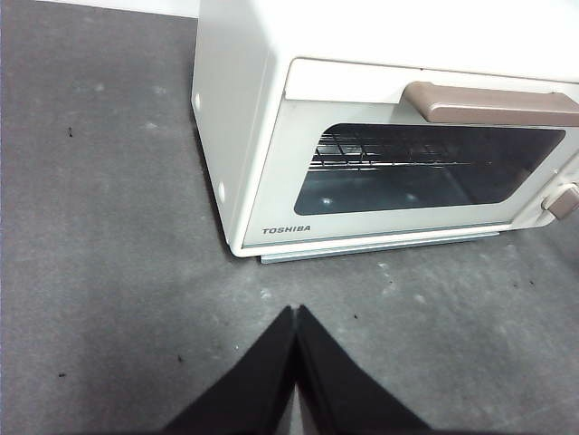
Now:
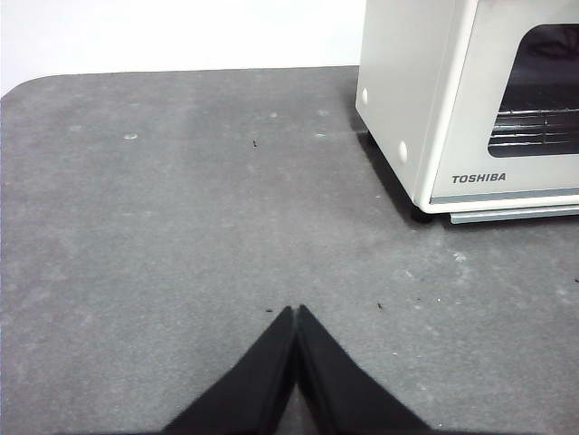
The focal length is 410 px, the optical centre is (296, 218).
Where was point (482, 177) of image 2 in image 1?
[289, 229]
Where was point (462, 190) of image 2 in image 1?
[271, 239]
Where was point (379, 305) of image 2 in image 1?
[179, 358]
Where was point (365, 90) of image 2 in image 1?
[198, 95]
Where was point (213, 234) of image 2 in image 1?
[3, 271]
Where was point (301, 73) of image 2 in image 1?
[142, 23]
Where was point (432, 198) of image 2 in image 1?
[244, 245]
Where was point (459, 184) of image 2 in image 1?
[268, 234]
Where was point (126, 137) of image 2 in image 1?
out of view
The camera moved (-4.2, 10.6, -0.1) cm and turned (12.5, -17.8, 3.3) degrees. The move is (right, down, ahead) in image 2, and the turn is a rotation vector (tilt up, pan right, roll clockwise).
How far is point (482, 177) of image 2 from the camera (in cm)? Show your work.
In image 1: (289, 229)
Lens distortion: small
With the camera's turn undone = (289, 229) rotated by (-12.5, 17.8, -3.3) degrees = (426, 320)
Parallax in y = 320 - 177 = 143 px
Pixels from centre = 320 - 218 = 102 px
Depth = (focal length × move down - pixels from centre × move ahead) / parallax = (410 × 10.6 - 102 × (-0.1)) / 143 = (4346 - (-10.2)) / 143 = 4356.2 / 143 = 30.5 cm
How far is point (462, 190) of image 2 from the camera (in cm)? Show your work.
In image 1: (271, 239)
Lens distortion: small
With the camera's turn undone = (271, 239) rotated by (-12.5, 17.8, -3.3) degrees = (407, 332)
Parallax in y = 332 - 190 = 142 px
Pixels from centre = 332 - 218 = 114 px
Depth = (focal length × move down - pixels from centre × move ahead) / parallax = (410 × 10.6 - 114 × (-0.1)) / 142 = (4346 - (-11.4)) / 142 = 4357.4 / 142 = 30.7 cm
